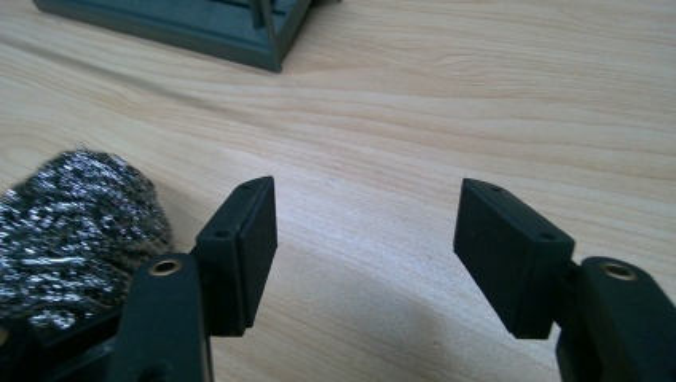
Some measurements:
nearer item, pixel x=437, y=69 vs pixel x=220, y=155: pixel x=220, y=155
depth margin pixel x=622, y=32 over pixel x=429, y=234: 7.2 centimeters
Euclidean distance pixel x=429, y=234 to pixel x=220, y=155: 10.6 centimeters
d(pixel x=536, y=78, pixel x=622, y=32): 7.7 centimeters
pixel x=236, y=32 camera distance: 20.3 centimeters
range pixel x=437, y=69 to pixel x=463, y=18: 5.9 centimeters
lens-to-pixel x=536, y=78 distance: 19.0 centimeters
